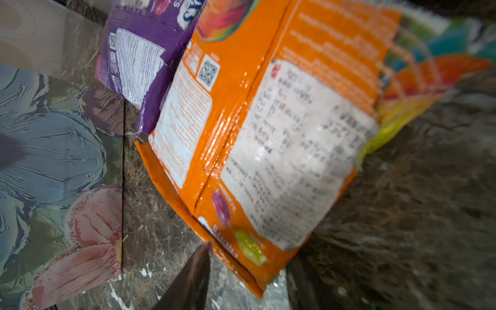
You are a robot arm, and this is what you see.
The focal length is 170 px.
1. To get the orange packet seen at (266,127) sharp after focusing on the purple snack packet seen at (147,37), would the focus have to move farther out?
No
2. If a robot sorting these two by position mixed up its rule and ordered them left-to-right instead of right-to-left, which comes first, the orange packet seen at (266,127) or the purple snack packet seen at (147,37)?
The purple snack packet
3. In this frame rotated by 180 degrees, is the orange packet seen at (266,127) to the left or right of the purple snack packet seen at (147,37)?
Left
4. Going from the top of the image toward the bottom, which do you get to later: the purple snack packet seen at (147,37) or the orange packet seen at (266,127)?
The orange packet
